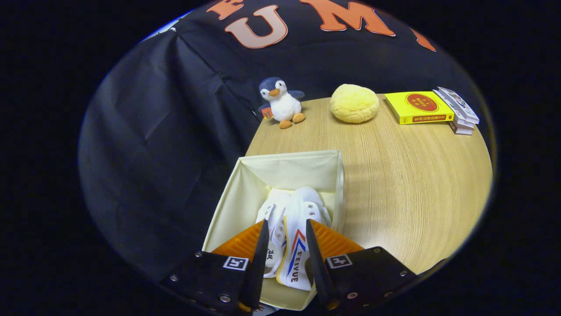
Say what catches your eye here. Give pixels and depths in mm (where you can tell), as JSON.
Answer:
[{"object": "light wood-grain table", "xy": [408, 184]}, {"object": "open cream fabric storage box", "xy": [228, 206], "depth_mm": 239}]

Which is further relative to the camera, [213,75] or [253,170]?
[213,75]

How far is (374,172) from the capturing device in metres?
0.315

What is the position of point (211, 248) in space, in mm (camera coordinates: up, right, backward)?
(-160, -122, -175)

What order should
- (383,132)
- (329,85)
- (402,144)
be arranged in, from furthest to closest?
(329,85)
(383,132)
(402,144)

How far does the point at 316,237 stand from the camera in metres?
0.102

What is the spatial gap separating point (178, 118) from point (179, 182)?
417 millimetres

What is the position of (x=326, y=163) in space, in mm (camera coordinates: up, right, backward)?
(1, 61, -207)

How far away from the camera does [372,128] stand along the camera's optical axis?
15.28 inches

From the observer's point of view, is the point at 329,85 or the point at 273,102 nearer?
the point at 273,102

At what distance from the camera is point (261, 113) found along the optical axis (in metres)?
0.545

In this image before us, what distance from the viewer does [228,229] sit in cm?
22.3

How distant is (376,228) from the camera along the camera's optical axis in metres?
0.237

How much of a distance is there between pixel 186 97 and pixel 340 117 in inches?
33.78

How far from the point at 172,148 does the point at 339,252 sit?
855 mm

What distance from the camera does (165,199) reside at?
21.57 inches

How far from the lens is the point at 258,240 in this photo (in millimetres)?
100

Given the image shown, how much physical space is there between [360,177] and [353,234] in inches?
6.33
